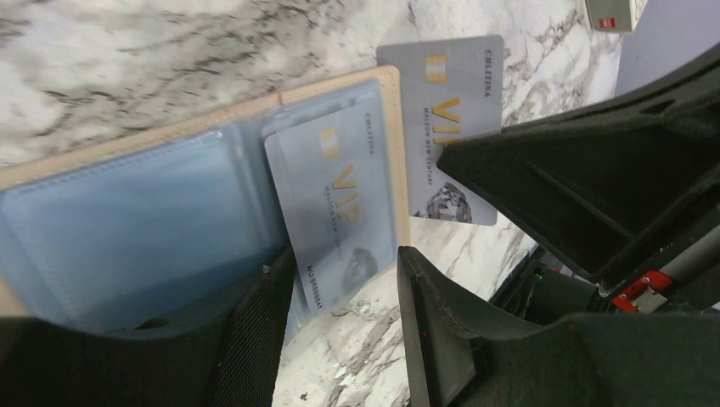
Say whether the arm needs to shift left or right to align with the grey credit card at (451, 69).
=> right
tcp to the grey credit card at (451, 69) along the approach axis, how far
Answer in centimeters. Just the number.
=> 6.0
